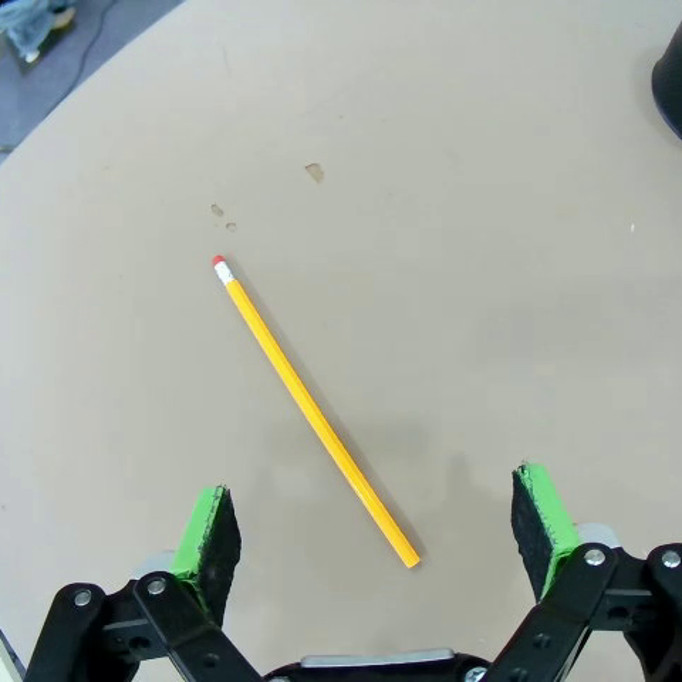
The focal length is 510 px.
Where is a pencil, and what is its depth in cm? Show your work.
Position in the image: (316, 412)
Opposite edges: (213, 258), (414, 566)
Apparent span = √((414 - 213)² + (566 - 258)²) = 368 px
Physical span ≈ 18.7 cm
Distance = focal length · physical span / apparent span = 510 · 18.7 / 368 = 25.9 cm
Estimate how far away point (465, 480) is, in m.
0.237
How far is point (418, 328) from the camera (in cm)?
24.8
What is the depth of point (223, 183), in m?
0.272
